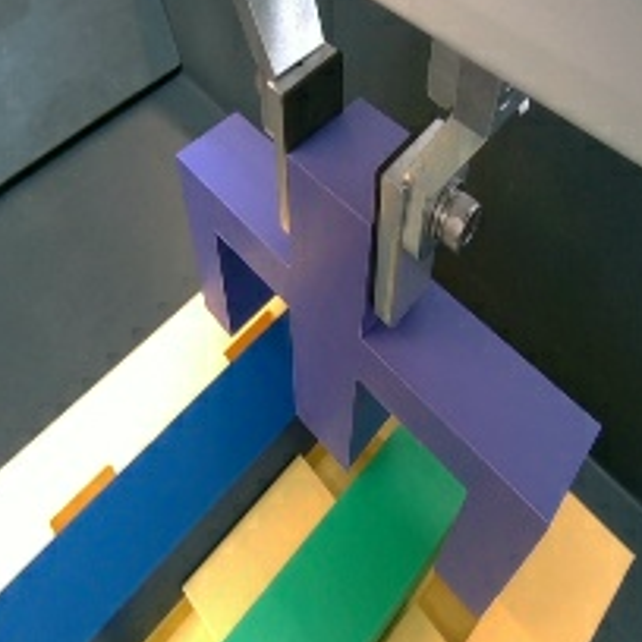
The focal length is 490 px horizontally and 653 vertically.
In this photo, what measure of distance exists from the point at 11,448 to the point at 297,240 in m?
0.252

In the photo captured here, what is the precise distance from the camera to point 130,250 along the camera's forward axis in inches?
14.83

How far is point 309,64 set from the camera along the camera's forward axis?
133 mm

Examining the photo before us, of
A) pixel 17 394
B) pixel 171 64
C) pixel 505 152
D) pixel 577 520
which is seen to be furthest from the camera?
pixel 171 64

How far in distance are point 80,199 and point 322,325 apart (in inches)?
12.65

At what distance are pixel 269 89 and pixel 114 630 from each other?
16.1cm

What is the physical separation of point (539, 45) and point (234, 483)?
0.170 meters

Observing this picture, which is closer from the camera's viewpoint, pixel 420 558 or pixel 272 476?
pixel 420 558

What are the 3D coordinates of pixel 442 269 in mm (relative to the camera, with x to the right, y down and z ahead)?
(83, -27, 339)

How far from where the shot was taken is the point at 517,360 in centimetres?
14.5

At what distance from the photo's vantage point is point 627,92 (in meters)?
0.063

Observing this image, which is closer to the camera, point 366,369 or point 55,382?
point 366,369

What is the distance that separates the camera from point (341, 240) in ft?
0.442

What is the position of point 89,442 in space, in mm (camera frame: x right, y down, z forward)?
(-116, 46, 243)

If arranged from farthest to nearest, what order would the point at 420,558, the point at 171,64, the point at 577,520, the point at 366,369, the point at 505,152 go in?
the point at 171,64 → the point at 505,152 → the point at 577,520 → the point at 420,558 → the point at 366,369

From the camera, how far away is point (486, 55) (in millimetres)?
75

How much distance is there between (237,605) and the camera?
205mm

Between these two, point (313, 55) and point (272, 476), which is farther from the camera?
point (272, 476)

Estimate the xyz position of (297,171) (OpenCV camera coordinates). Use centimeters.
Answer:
(-0.6, -3.1, 13.7)

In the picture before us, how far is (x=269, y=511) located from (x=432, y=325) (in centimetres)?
11.3

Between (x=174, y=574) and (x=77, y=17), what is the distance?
15.61 inches

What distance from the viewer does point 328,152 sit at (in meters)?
0.138

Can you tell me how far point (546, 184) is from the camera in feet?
0.860
